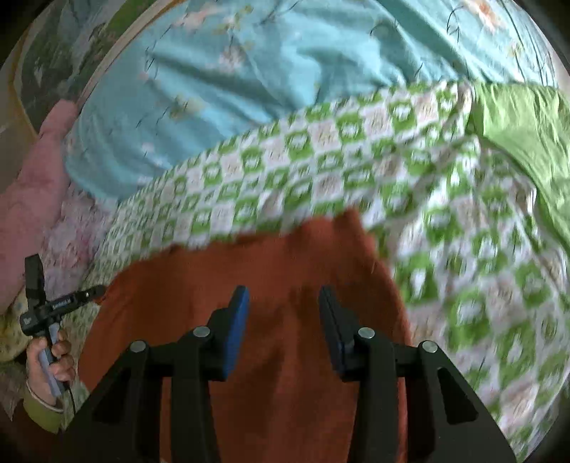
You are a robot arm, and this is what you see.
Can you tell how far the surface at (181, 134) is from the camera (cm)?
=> 36.2 cm
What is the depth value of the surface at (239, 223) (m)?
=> 0.300 m
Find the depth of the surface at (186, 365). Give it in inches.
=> 2.4 in
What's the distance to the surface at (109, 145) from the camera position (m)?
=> 0.372 m
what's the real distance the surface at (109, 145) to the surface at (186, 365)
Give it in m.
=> 0.560 m
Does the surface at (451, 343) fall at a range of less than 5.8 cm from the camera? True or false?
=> false
